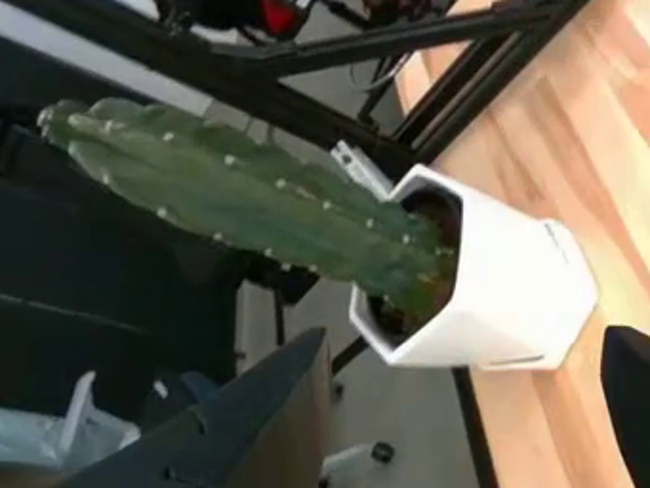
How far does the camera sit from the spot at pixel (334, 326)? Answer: 2.41 metres
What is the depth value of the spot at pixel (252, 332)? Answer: 3.12 metres
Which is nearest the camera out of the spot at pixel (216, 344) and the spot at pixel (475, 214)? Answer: the spot at pixel (475, 214)
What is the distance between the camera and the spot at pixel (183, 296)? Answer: 3.02 metres
